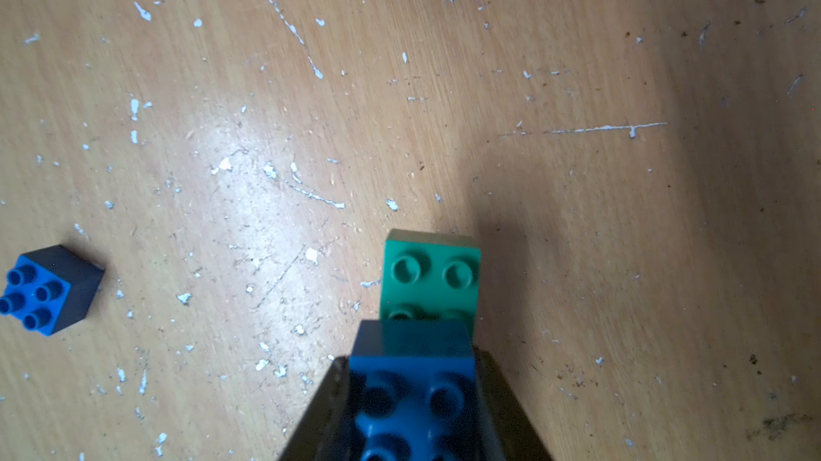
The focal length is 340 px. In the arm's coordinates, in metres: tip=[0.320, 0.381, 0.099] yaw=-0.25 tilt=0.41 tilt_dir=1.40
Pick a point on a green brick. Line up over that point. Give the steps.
Green brick: pixel (429, 275)
Spot straight below the gripper: (400, 374)
Offset right in the picture ~ 0.008 m
Offset up in the picture ~ 0.022 m
Picture right, in the arm's axes = (cos(yaw), sin(yaw)) = (cos(-0.25), sin(-0.25)) = (0.969, -0.247)
Picture up, in the arm's axes = (-sin(yaw), cos(yaw)) = (0.247, 0.969)
Move = offset right * picture right + offset up * picture up = 0.008 * (0.969, -0.247) + 0.022 * (0.247, 0.969) = (0.013, 0.019) m
Target = tip + move = (0.320, 0.381) + (0.013, 0.019) = (0.333, 0.400) m
Length of the move = sqrt(0.013**2 + 0.019**2) = 0.023 m
Lined up before the move (within 0.02 m)? 0.023 >= 0.02, so no
